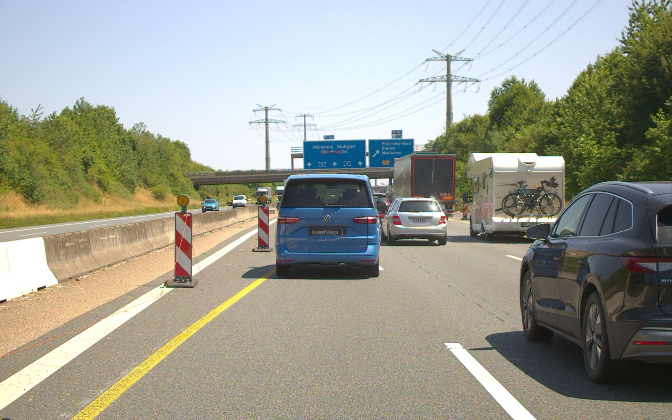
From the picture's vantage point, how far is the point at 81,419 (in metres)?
7.97

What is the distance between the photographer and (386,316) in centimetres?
1453

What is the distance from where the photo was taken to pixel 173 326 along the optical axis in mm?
13437

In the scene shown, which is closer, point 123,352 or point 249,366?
point 249,366

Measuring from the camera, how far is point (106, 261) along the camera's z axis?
23.9m

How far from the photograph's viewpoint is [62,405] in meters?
8.41

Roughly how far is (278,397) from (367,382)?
3.17 feet

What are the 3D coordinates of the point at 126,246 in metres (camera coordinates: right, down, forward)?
(-4.66, 0.92, 26.92)

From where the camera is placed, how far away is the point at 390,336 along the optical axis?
41.7 feet

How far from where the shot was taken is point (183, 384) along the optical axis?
9.50m

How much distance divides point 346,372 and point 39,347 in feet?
10.9

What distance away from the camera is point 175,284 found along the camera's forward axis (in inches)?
759

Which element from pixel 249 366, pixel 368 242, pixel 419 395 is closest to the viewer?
pixel 419 395

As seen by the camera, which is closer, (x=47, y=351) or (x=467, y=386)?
(x=467, y=386)

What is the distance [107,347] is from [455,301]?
638 centimetres

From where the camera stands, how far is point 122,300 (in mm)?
16592

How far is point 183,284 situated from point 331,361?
8778 millimetres

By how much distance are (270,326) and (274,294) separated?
4100mm

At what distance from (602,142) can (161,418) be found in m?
65.8

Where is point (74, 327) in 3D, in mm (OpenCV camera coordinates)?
(-2887, 1342, 13365)

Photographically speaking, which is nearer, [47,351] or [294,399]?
[294,399]

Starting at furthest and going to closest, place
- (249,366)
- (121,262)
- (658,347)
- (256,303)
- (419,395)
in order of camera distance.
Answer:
(121,262), (256,303), (249,366), (419,395), (658,347)

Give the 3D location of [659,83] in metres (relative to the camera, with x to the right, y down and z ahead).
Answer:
(18.05, -6.72, 66.55)
